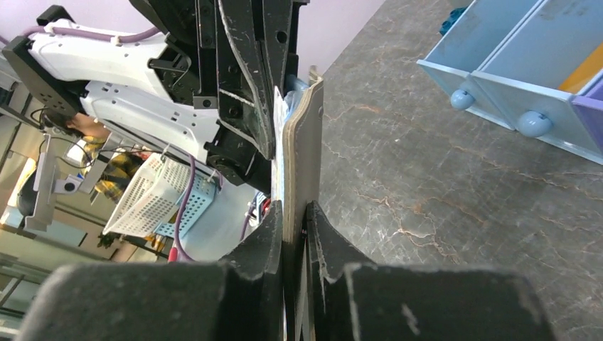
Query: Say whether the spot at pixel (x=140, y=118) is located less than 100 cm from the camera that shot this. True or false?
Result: true
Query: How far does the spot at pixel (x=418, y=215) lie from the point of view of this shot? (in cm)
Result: 29.6 cm
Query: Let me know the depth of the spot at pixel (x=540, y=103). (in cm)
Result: 18.8 cm
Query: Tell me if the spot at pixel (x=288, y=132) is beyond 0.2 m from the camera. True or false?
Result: false
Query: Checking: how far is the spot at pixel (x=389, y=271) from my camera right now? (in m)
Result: 0.034 m
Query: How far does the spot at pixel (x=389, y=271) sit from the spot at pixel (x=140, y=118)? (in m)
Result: 0.499 m
